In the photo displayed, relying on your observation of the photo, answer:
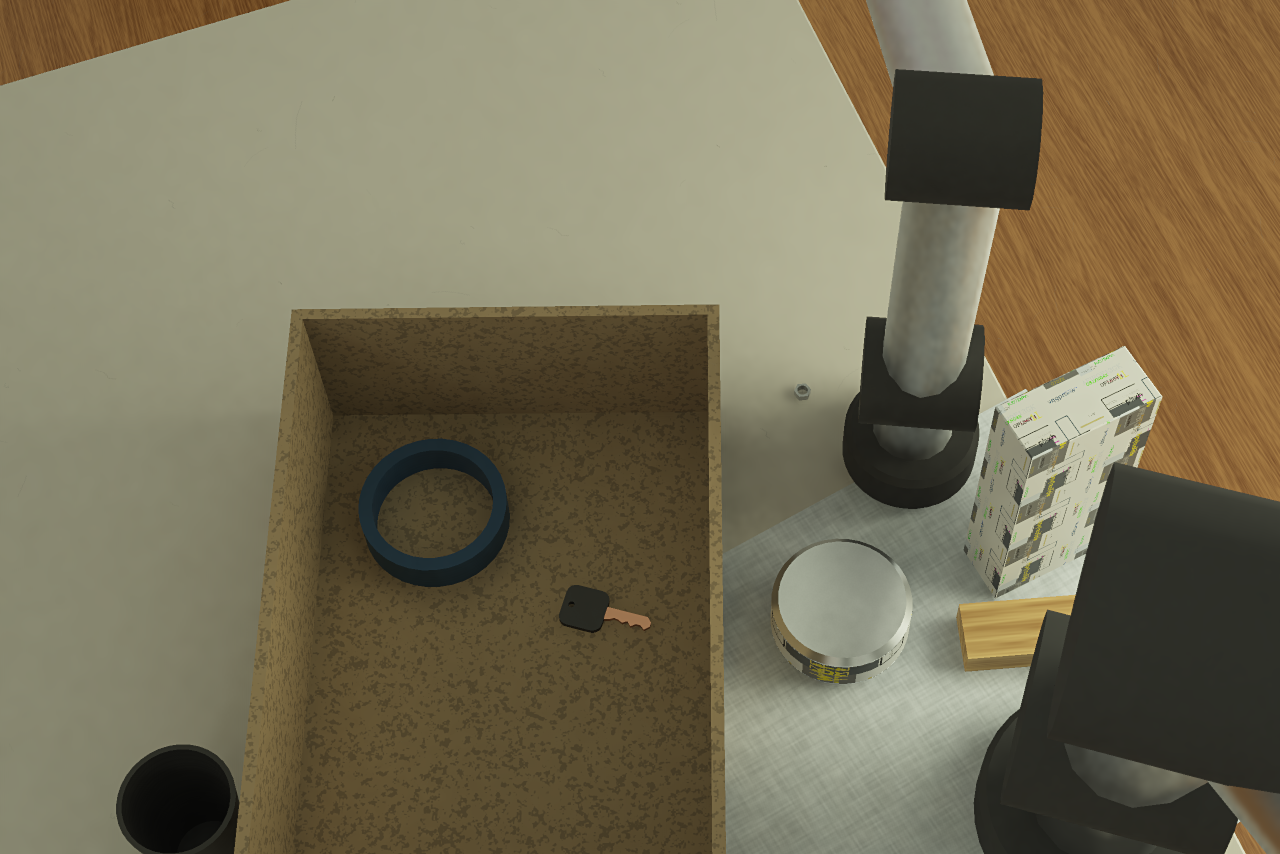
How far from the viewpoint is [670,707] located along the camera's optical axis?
1.280 metres

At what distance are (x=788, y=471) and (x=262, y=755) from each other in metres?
0.392

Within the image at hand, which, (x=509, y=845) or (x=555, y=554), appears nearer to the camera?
(x=509, y=845)

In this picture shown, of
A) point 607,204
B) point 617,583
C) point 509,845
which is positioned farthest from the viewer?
point 607,204

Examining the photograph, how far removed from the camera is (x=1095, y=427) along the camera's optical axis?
3.818 ft

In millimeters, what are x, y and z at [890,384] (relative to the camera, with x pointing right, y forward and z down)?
(147, 1250, -25)

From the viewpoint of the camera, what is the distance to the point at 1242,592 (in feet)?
2.425

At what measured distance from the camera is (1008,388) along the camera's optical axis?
7.676 ft

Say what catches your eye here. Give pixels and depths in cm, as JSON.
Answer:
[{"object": "can", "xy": [841, 611], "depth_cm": 127.3}]

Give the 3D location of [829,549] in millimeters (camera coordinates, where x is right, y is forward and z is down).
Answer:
(115, 1293, 75)

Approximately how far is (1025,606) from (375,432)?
1.411 feet

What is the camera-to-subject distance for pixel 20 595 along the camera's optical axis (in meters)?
1.336

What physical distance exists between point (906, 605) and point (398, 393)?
35.2 centimetres

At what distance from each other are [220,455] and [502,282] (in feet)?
0.729

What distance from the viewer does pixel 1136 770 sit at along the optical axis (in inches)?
36.68

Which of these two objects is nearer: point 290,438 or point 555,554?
point 290,438

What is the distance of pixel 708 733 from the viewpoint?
127.1 cm

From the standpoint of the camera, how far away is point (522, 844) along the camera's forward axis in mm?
1241
